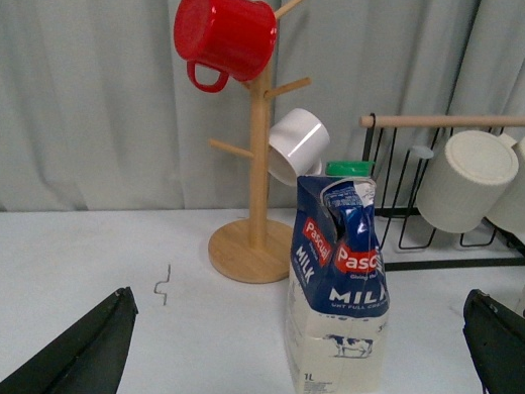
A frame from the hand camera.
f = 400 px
- L/R of the milk w.r.t. gripper: Right
- fingertip plane to the milk: 136 millimetres
